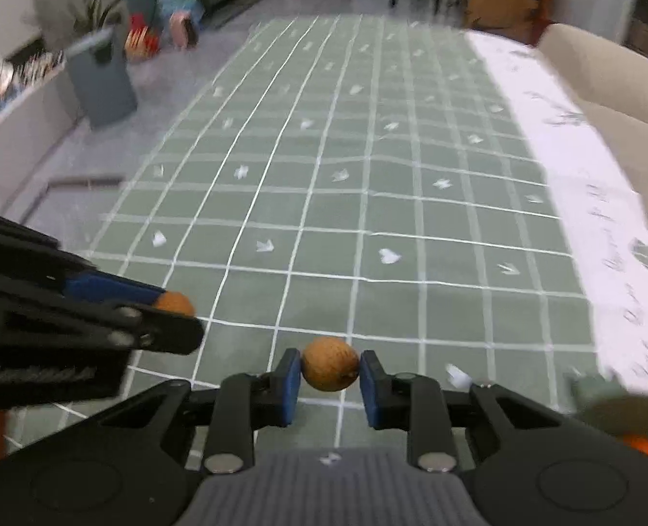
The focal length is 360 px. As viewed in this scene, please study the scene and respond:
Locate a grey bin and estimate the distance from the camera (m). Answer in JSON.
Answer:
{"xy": [102, 78], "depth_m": 1.114}

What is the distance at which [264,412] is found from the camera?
0.088 metres

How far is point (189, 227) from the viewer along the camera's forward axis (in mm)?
306

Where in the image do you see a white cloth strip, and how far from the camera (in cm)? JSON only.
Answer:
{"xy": [603, 218], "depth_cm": 30.2}

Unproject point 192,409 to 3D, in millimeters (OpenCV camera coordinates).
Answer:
(-34, 38, 84)

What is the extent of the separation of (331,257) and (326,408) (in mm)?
117

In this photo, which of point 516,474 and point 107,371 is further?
point 107,371

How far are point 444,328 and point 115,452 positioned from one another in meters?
0.223

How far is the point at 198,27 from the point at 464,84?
235.3 cm

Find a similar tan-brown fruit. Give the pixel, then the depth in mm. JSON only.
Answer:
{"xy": [330, 364], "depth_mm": 129}

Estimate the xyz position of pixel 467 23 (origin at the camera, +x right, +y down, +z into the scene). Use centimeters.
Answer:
(92.0, -157.1, 184.7)

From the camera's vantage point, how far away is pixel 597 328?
0.228m

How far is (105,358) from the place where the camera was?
0.256 ft

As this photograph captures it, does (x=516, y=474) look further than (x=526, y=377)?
No

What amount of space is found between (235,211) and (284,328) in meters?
0.127

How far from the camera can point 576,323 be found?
233 mm

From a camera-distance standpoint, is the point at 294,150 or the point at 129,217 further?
the point at 294,150

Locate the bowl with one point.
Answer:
(647, 421)

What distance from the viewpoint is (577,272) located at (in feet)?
0.861

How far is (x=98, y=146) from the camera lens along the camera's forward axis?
1181 millimetres

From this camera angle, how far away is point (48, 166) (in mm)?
1150
